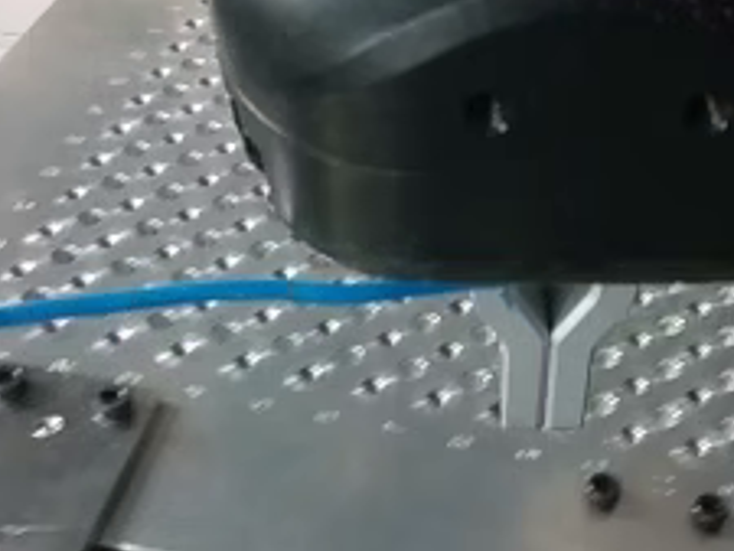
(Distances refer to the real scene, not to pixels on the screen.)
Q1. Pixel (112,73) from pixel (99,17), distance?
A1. 4.4 cm

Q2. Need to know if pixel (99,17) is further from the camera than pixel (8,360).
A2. Yes

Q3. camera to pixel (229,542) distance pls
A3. 26.1 cm

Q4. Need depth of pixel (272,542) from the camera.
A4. 26.1 cm

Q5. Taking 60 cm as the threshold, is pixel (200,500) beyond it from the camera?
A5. No

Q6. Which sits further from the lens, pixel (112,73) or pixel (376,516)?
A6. Pixel (112,73)

